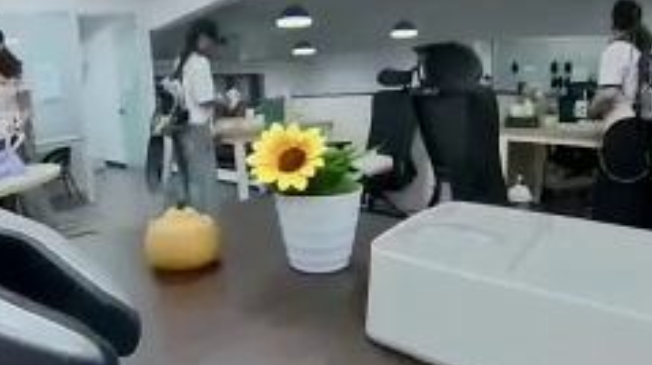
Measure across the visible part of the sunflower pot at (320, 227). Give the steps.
Physical span ≈ 8.8 cm
Edges: (282, 232), (356, 232)
Span in the image = 356 − 282 = 74 px
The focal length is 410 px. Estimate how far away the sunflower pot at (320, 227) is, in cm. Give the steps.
Distance from the camera = focal length × physical span ÷ span in the image = 410 × 8.8 ÷ 74 = 48.8 cm
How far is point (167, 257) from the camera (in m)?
0.511
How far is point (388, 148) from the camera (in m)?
2.780
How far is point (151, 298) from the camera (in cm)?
45.2
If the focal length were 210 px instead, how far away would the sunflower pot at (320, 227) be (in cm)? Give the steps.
Distance from the camera = focal length × physical span ÷ span in the image = 210 × 8.8 ÷ 74 = 25.0 cm
